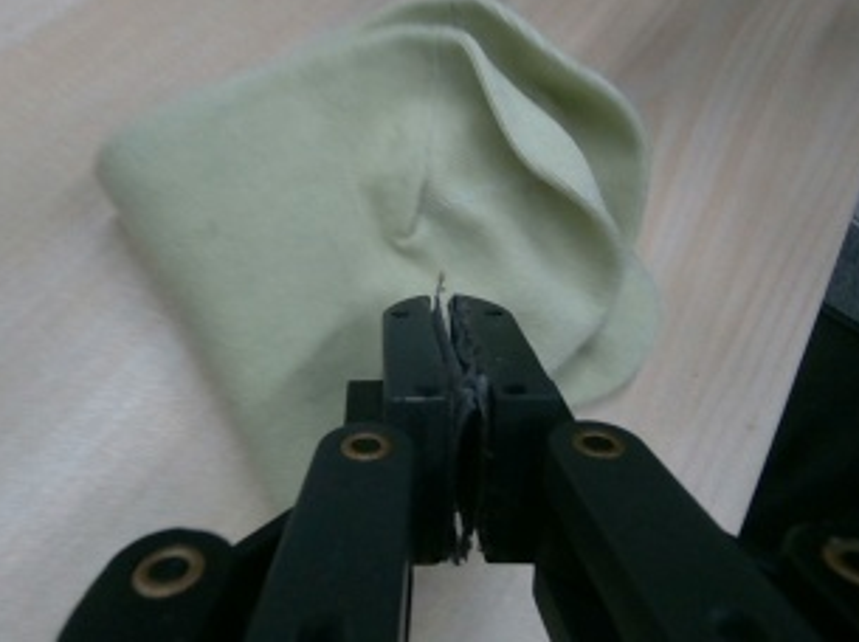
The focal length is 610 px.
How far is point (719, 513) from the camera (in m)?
0.128
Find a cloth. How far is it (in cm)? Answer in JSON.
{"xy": [418, 156], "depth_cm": 11.3}
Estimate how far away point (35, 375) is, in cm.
11.1
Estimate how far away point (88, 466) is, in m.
0.107
